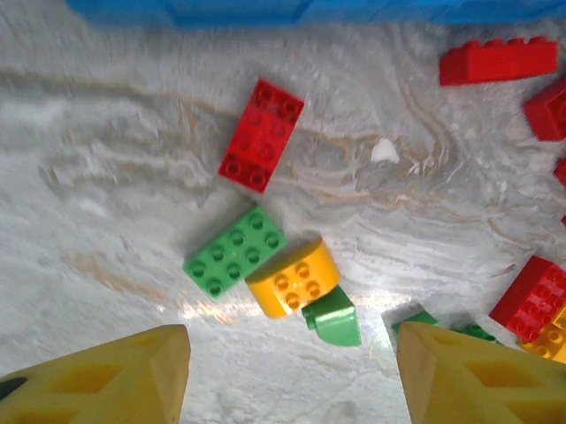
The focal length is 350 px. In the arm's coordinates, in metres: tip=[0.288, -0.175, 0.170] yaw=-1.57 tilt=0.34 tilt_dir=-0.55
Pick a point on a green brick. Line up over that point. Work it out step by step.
Green brick: pixel (254, 238)
Spot straight below the gripper: (254, 234)
Error right in the picture ≈ 0.000 m
Error up in the picture ≈ -0.002 m
Picture right, in the arm's axes = (cos(yaw), sin(yaw)) = (cos(-1.57), sin(-1.57)) = (0.001, -1.000)
Picture up, in the arm's axes = (-sin(yaw), cos(yaw)) = (1.000, 0.001)
Move = error right · picture right + error up · picture up = 0.000 · (0.001, -1.000) + (-0.002) · (1.000, 0.001) = (-0.002, 0.000) m
Goal = tip + move = (0.288, -0.175) + (-0.002, 0.000) = (0.286, -0.175) m
Length of the move = √((-0.002)² + 0.000²) = 0.002 m
Lined up before the move (within 0.02 m)? 0.002 < 0.02, so yes
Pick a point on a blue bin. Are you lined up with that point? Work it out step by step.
Blue bin: pixel (157, 13)
Spot straight below the gripper: (254, 234)
Error right in the picture ≈ -0.046 m
Error up in the picture ≈ 0.119 m
Picture right, in the arm's axes = (cos(yaw), sin(yaw)) = (cos(-1.57), sin(-1.57)) = (0.001, -1.000)
Picture up, in the arm's axes = (-sin(yaw), cos(yaw)) = (1.000, 0.001)
Move = error right · picture right + error up · picture up = -0.046 · (0.001, -1.000) + 0.119 · (1.000, 0.001) = (0.119, 0.046) m
Goal = tip + move = (0.288, -0.175) + (0.119, 0.046) = (0.407, -0.129) m
Length of the move = √(0.119² + 0.046²) = 0.128 m
Lined up (within 0.02 m)? 0.128 ≥ 0.02, so no
